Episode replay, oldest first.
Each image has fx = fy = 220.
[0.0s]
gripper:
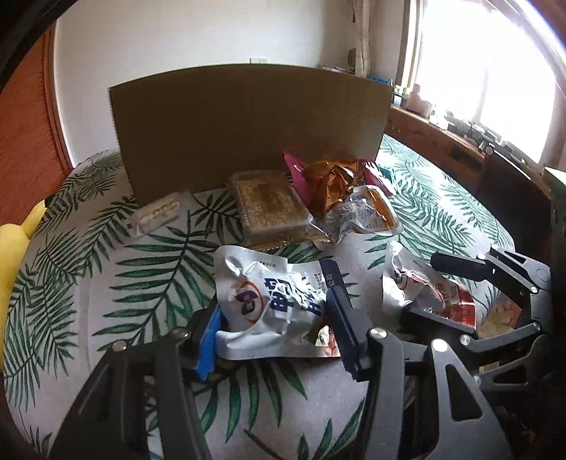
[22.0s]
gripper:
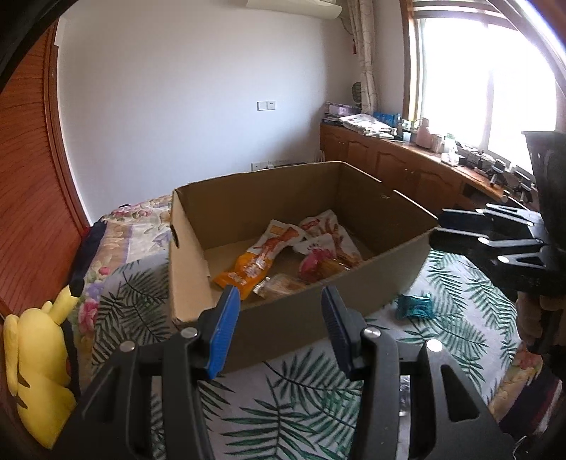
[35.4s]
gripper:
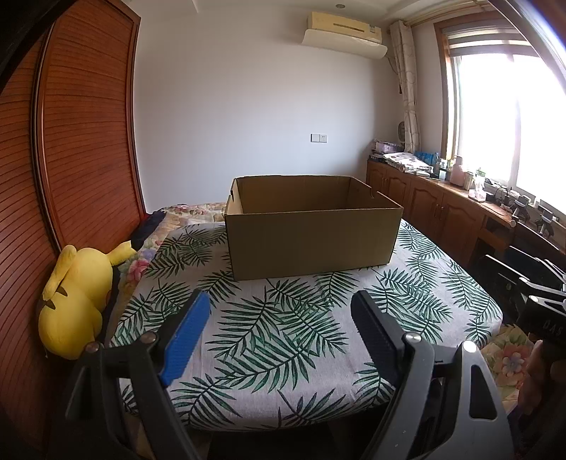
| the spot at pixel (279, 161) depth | 210.8 cm |
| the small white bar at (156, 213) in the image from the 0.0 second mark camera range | 16.0 cm |
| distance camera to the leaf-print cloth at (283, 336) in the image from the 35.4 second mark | 26.1 cm |
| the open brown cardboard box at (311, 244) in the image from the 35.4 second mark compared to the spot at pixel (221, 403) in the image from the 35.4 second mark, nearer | The spot at pixel (221, 403) in the image from the 35.4 second mark |
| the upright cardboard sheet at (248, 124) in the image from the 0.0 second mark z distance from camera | 17.4 cm |
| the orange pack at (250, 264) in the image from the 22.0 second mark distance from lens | 31.7 cm |
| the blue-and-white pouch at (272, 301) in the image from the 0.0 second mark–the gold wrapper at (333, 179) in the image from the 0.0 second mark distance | 12.0 cm |
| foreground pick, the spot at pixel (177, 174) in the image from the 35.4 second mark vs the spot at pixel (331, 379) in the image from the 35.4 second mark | The spot at pixel (331, 379) in the image from the 35.4 second mark |
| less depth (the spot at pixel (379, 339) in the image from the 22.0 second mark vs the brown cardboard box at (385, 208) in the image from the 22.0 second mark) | The spot at pixel (379, 339) in the image from the 22.0 second mark |
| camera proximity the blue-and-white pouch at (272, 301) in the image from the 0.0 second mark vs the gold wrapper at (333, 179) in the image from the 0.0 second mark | The blue-and-white pouch |
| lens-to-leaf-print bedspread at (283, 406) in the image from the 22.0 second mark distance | 17.1 cm |
